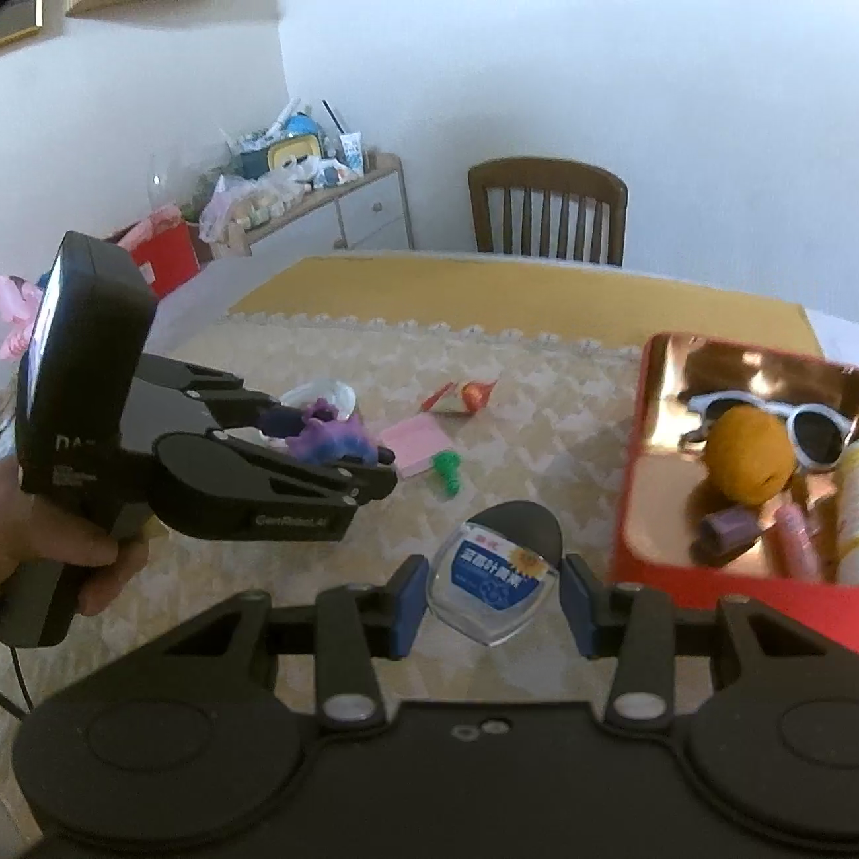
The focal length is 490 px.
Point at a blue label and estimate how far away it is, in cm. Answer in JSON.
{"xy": [483, 573], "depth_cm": 13.8}
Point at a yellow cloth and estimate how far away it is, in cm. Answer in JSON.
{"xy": [608, 305], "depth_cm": 45.4}
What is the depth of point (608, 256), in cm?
98.6
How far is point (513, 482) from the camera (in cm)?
29.6
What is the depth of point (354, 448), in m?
0.246
